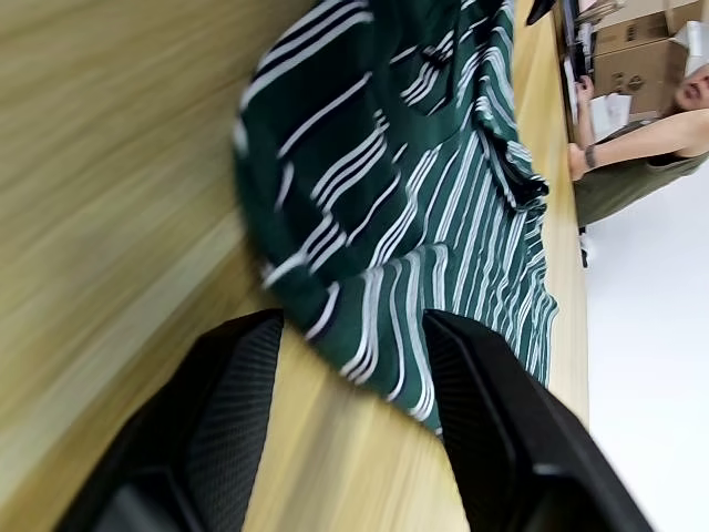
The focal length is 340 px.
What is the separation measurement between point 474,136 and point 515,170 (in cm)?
6.5

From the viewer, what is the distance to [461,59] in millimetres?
221

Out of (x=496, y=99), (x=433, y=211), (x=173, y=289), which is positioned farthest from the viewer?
(x=496, y=99)

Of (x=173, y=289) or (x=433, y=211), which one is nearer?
(x=173, y=289)

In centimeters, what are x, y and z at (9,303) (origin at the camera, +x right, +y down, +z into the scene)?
(-6.7, 0.3, 6.4)

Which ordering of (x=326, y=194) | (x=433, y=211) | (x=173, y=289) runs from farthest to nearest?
(x=433, y=211), (x=326, y=194), (x=173, y=289)

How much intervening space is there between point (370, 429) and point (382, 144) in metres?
0.116

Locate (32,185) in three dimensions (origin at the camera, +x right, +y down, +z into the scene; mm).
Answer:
(-66, -21, 68)

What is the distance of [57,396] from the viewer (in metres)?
0.069

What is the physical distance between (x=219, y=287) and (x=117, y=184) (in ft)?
0.111

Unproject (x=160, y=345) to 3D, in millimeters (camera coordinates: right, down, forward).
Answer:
(-48, 14, 83)

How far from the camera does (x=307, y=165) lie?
0.110 meters

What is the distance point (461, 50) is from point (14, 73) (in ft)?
0.774

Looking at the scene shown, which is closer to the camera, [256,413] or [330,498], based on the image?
[256,413]

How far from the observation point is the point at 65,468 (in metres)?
0.069

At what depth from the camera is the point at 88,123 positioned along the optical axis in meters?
0.076

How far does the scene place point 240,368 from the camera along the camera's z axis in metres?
0.071

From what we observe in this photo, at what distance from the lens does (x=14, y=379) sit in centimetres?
6.4

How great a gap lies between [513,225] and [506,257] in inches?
1.46

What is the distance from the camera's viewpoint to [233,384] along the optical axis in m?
0.068

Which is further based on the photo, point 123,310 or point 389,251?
point 389,251

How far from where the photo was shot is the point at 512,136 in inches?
11.29

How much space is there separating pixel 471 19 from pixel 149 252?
0.881 ft
